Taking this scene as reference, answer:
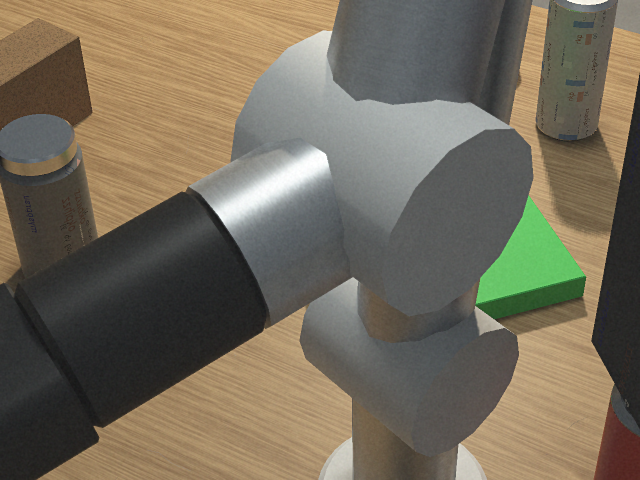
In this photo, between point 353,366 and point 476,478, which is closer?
point 353,366

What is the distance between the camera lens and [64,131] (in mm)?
881

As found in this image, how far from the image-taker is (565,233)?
980 mm

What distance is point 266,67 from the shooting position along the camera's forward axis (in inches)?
45.48

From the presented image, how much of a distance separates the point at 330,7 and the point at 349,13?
77.7 cm

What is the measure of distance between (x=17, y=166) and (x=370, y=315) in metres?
0.34

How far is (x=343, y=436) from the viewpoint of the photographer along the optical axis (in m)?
0.84

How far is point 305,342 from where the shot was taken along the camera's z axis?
67.9cm

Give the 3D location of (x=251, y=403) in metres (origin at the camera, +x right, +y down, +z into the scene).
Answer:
(-0.047, 0.112, 0.860)

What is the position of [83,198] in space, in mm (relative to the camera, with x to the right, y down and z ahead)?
(-170, -30, 904)

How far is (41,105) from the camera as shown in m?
1.05

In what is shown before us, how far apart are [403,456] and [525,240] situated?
29.7cm

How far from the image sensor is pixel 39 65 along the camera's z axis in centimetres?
103.1

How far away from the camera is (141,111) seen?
1.11m

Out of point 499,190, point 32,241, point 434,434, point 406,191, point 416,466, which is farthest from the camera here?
point 32,241

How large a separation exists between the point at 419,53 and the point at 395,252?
73mm

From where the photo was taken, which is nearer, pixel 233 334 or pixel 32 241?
pixel 233 334
